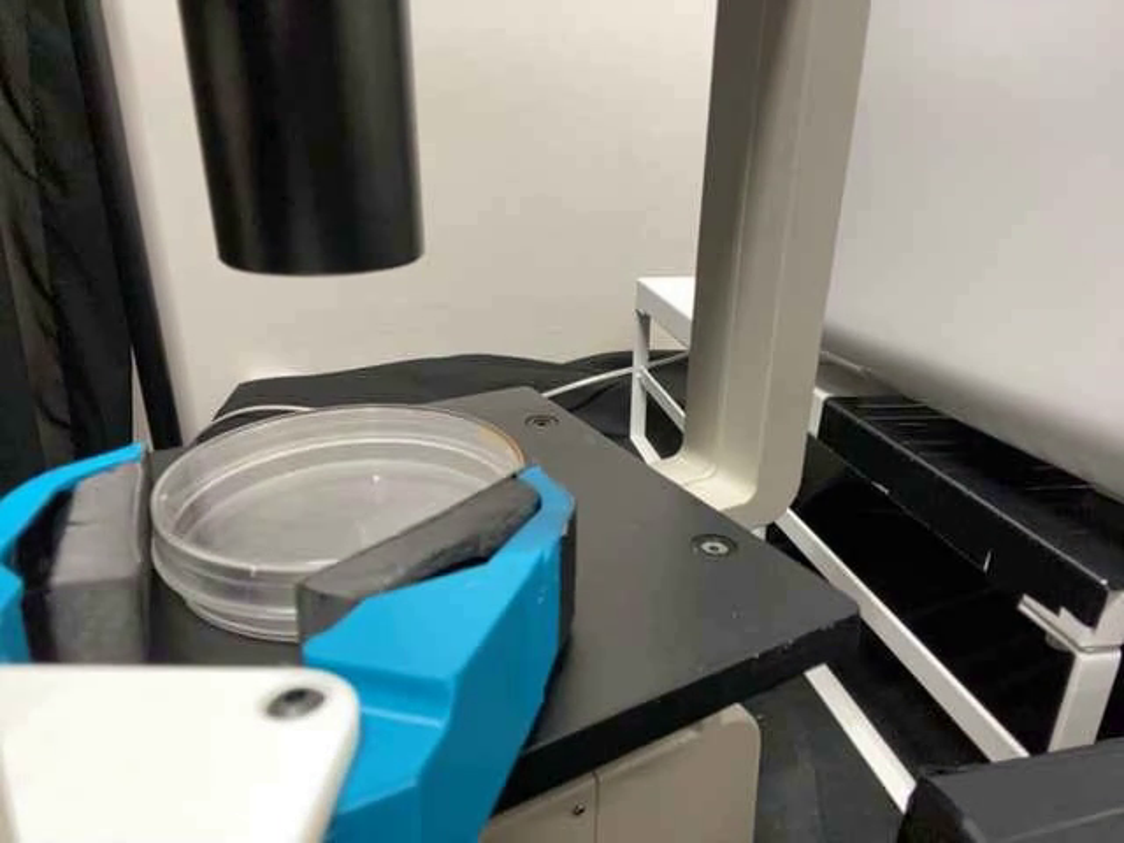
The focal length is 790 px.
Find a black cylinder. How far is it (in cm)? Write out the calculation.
Pixel: (308, 143)
Opposite edges: (200, 141), (416, 128)
Size in the image = √((416 - 200)² + (141 - 128)²) = 216 px
Physical size ≈ 4.3 cm
Distance = focal length × physical size / size in the image = 790 × 4.3 / 216 = 15.7 cm
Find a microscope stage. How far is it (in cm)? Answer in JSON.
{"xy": [668, 589], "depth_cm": 19.8}
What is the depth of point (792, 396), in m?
0.26
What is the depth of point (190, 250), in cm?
77.2
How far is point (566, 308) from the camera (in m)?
0.87
